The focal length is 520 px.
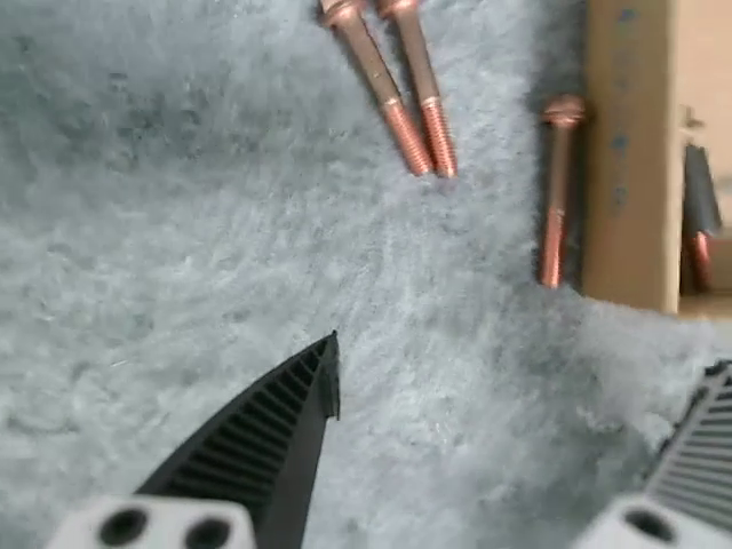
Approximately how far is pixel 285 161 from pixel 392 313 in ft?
0.250

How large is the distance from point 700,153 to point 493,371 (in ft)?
0.402

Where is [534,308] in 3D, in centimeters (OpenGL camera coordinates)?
(7.2, -1.4, -22.1)

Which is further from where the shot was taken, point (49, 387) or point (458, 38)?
point (458, 38)

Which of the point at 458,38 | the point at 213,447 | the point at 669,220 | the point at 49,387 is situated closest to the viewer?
the point at 213,447

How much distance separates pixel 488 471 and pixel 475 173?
0.416 ft

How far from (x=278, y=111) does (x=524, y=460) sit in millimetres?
179

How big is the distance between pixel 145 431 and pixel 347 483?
82mm

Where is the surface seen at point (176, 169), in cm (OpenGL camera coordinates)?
(-7.5, 4.2, -20.5)

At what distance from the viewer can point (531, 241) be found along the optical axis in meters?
0.221

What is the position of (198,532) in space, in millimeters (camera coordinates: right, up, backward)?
(-23, -36, -72)

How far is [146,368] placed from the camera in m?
0.202

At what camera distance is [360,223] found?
213 mm

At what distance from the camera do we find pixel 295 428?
10.2 cm

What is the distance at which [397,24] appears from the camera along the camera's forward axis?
0.206 metres

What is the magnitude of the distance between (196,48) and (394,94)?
0.265ft

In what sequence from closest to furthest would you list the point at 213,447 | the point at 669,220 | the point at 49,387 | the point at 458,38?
the point at 213,447
the point at 669,220
the point at 49,387
the point at 458,38

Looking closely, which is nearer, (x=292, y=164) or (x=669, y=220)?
(x=669, y=220)

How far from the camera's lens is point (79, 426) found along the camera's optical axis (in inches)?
7.83

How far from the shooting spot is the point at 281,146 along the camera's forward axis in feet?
0.687

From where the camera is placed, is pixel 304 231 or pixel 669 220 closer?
pixel 669 220

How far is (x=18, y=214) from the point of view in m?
0.197

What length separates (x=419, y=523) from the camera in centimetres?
21.6
